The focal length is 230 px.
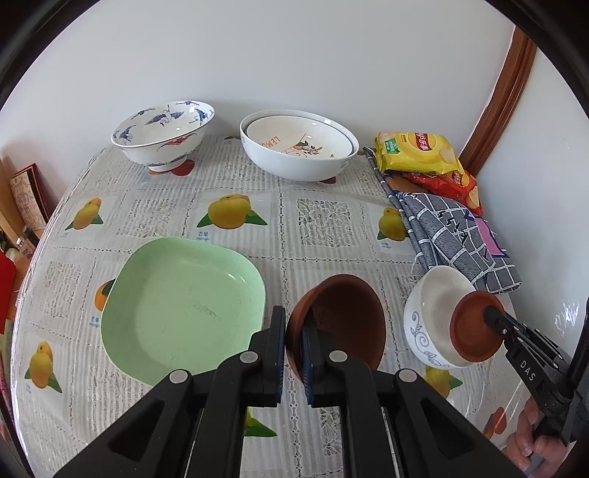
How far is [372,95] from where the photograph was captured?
37.4 centimetres

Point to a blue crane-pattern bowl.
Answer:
(162,136)

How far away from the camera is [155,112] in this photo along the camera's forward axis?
31.1 centimetres

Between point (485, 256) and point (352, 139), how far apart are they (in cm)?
32.7

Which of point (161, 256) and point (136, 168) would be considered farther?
point (136, 168)

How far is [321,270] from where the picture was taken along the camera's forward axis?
10.46 inches

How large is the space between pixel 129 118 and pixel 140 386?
0.419m

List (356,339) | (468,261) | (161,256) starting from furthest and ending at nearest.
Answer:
(468,261)
(161,256)
(356,339)

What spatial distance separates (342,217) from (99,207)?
0.381 meters

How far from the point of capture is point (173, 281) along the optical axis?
20.8 cm

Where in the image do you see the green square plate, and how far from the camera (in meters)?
(184, 309), 0.197 meters

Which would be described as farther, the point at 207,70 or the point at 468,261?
the point at 207,70

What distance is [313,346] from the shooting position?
0.278 ft

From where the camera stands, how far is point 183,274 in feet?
0.700

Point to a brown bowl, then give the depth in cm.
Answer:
(346, 320), 13.7 cm

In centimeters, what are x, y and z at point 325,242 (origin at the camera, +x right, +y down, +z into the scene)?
(4.4, -1.8, 29.0)

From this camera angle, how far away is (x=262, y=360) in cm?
7.6

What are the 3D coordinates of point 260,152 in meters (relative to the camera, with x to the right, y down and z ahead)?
(-0.041, -0.141, 0.284)

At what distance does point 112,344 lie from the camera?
13.6 centimetres

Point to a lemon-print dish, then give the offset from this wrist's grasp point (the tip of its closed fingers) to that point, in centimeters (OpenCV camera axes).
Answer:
(298, 147), offset (1.5, -23.9, 26.1)

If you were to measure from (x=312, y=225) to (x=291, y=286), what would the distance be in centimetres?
9.9
